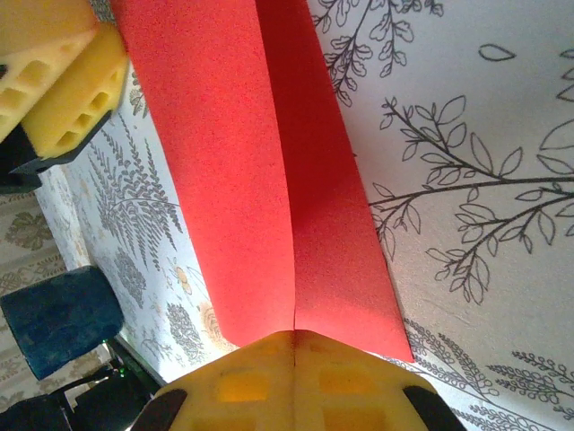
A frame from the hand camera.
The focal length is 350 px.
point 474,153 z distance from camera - 6.6 centimetres
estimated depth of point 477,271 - 7.4 centimetres
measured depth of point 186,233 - 17.5 centimetres
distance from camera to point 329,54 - 8.1 centimetres
